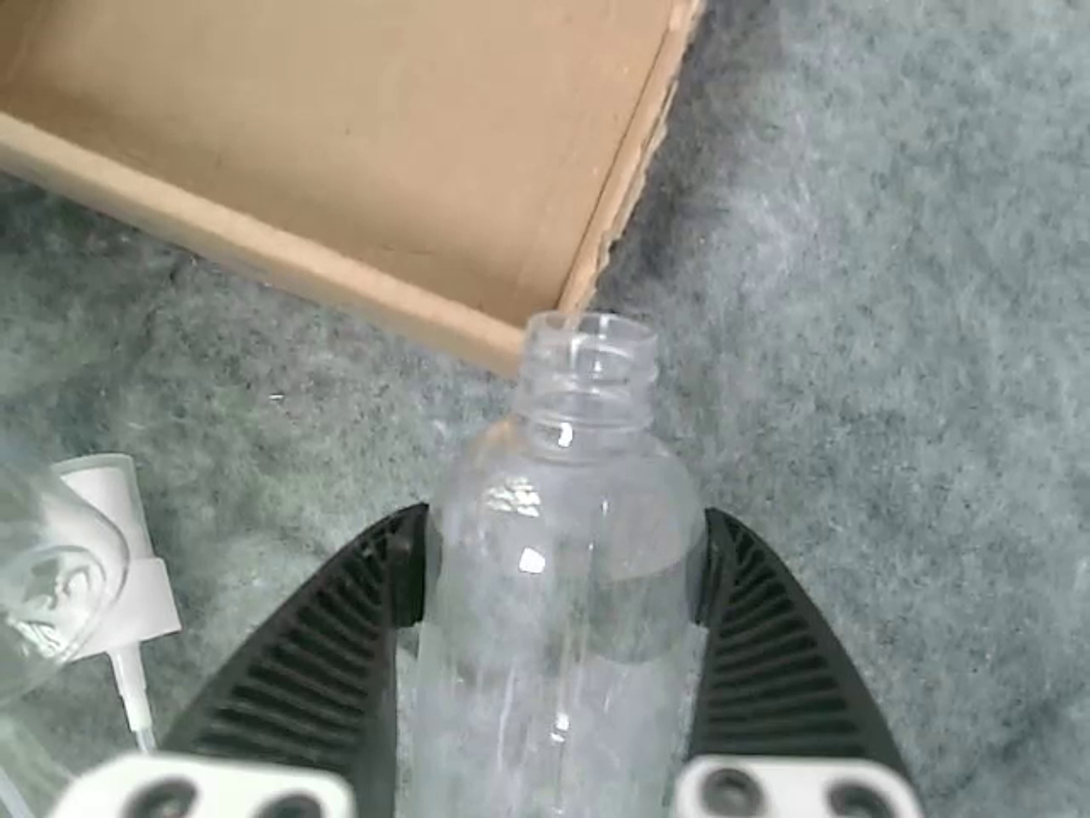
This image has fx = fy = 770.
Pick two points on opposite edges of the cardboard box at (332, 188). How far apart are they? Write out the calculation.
Physical span ≈ 12.5 cm
Endpoints: (46, 188), (639, 188)
Span in the image = 639 − 46 = 593 px
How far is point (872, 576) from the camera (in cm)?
18.3
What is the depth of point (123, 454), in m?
0.17
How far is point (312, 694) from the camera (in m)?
0.09
